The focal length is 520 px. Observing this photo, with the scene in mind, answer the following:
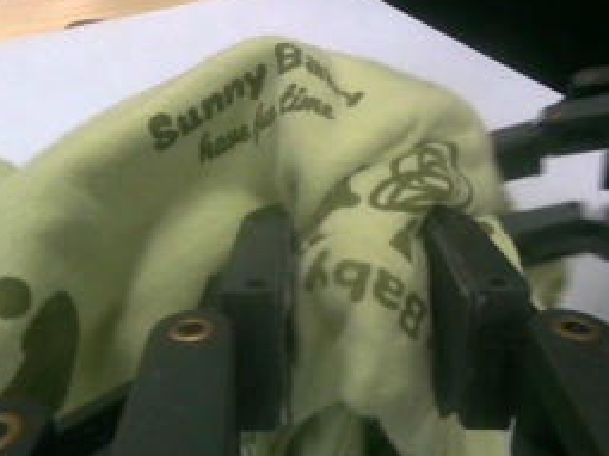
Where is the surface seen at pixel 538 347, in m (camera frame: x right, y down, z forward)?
(0.030, 0.015, 0.066)

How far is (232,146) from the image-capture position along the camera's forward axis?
0.102 meters

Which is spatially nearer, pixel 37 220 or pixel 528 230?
pixel 37 220

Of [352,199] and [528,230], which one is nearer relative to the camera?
[352,199]

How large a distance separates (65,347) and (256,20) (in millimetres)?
358

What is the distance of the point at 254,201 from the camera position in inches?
4.24

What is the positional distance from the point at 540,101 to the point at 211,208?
0.380 metres

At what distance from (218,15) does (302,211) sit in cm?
34.6

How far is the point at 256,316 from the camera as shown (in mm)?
74

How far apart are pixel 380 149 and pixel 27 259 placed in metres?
0.064

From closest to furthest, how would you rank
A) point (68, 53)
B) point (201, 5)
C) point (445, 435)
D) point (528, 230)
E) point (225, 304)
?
point (225, 304) → point (445, 435) → point (528, 230) → point (68, 53) → point (201, 5)

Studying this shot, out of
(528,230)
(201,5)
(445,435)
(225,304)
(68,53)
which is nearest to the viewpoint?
(225,304)

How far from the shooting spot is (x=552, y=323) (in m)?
0.070

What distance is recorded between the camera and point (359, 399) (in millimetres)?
81

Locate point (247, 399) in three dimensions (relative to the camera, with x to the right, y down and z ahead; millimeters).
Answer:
(-8, 25, 77)

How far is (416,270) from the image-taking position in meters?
0.087

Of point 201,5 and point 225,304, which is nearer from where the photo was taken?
point 225,304

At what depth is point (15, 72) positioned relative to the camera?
29.4cm

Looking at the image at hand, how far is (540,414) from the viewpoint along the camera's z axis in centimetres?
6.9

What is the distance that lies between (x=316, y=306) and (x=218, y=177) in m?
0.034

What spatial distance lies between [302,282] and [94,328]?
0.141 feet

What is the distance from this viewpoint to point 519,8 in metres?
0.773

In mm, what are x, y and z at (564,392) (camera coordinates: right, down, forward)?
(29, 19, 59)
